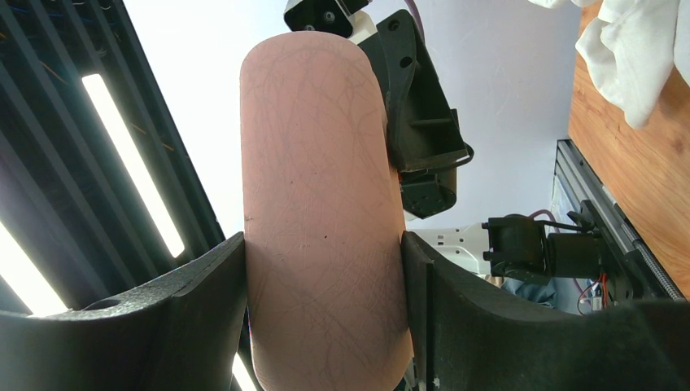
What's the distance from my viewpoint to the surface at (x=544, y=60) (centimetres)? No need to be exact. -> 64
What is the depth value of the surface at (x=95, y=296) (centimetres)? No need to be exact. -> 237
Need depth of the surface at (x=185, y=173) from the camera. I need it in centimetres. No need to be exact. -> 303
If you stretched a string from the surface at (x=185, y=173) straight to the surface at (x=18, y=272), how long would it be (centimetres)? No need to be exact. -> 142
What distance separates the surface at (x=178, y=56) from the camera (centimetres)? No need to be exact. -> 86
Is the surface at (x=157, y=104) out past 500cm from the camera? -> No.
